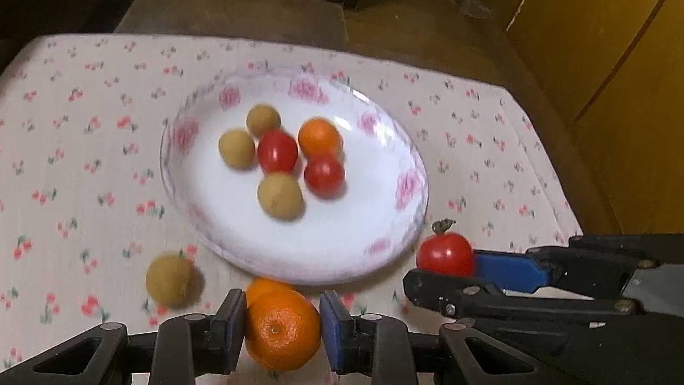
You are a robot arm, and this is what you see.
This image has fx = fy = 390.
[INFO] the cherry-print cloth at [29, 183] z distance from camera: 244 mm
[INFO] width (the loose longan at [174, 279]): 27 mm
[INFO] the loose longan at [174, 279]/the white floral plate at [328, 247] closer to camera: The loose longan
